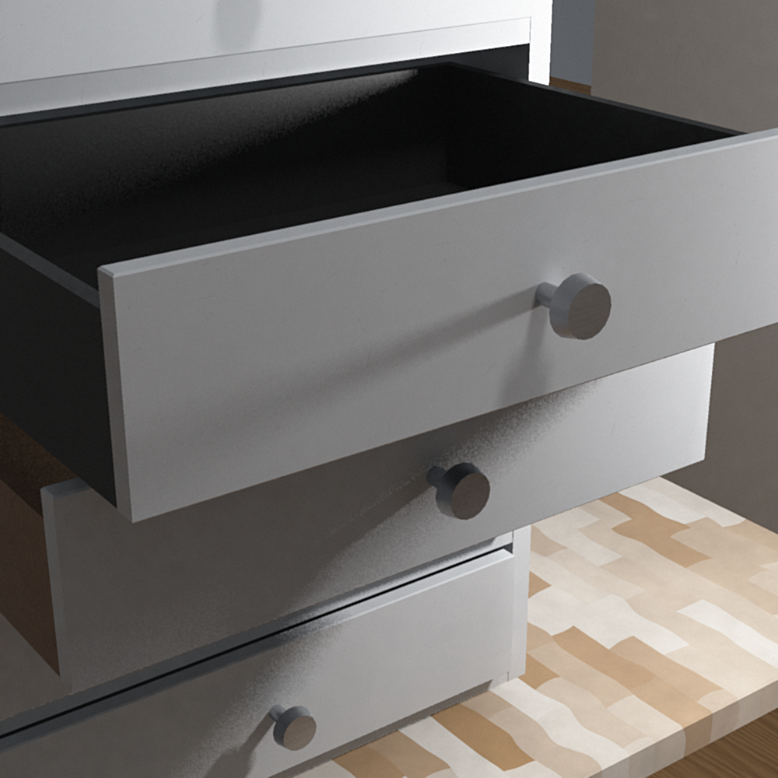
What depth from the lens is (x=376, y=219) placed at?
555mm

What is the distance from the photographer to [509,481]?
2.462ft

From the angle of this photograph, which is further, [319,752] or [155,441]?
[319,752]

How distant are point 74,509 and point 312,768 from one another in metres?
0.432

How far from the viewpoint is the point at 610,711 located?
1.034m

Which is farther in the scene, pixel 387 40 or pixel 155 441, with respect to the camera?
pixel 387 40

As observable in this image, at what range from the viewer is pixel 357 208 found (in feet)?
2.961

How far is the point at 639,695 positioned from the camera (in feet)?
3.448

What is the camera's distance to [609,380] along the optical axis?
771mm

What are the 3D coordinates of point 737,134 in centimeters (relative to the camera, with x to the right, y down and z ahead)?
(17.8, -13.0, 75.5)

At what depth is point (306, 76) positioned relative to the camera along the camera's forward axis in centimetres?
109.9

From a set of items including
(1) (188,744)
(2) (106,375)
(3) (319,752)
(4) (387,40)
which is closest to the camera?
(2) (106,375)

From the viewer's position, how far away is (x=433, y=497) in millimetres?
722

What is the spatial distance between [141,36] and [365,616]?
15.77 inches

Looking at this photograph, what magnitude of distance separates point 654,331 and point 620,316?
0.084 ft

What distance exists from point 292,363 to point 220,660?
38.9 cm

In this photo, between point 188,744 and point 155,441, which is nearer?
point 155,441

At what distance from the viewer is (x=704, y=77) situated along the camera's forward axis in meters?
2.200

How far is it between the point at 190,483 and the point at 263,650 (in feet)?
1.255

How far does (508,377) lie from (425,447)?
9.8cm

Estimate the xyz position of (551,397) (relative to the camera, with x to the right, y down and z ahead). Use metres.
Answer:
(0.082, 0.005, 0.749)

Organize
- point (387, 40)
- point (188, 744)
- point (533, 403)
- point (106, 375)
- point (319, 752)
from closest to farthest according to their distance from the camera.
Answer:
point (106, 375) < point (533, 403) < point (387, 40) < point (188, 744) < point (319, 752)

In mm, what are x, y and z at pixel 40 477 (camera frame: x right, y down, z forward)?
(-193, 49, 819)
